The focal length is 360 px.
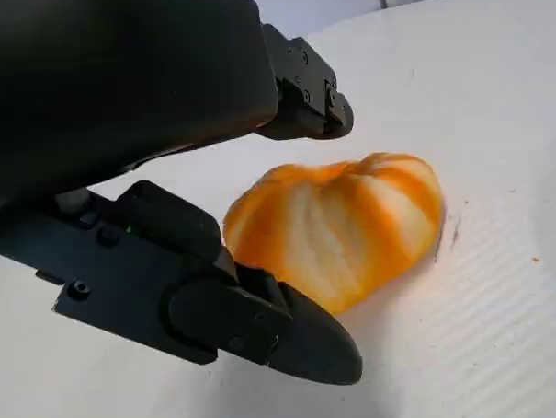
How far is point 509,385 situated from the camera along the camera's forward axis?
0.394 ft

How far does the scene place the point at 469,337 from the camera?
0.448 ft

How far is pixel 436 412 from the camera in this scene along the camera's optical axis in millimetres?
124

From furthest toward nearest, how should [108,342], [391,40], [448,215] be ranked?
[391,40] → [108,342] → [448,215]

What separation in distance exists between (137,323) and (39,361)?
8.87 inches

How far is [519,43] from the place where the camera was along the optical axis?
0.251 meters

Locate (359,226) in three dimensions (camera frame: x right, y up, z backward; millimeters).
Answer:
(34, -7, -149)

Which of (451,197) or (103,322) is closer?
(103,322)

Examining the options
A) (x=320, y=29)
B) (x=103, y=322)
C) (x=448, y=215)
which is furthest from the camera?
(x=320, y=29)

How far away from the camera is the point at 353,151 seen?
0.837 feet

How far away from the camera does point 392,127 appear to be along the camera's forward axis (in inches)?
9.99

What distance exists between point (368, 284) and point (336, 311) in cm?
1.8

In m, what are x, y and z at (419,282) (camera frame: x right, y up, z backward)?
(0.064, -0.033, -0.163)

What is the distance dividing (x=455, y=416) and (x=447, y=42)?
0.283 meters

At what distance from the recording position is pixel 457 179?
196mm

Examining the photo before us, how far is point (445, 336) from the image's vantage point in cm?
14.1

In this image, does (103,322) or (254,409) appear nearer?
(103,322)

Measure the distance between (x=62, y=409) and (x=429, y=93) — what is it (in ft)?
1.018

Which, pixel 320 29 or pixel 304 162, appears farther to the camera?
pixel 320 29

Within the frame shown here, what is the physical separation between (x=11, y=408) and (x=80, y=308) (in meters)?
0.219

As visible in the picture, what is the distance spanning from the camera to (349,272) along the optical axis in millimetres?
150

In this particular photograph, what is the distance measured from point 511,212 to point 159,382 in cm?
19.4

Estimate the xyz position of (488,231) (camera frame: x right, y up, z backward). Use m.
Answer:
(0.098, -0.010, -0.165)
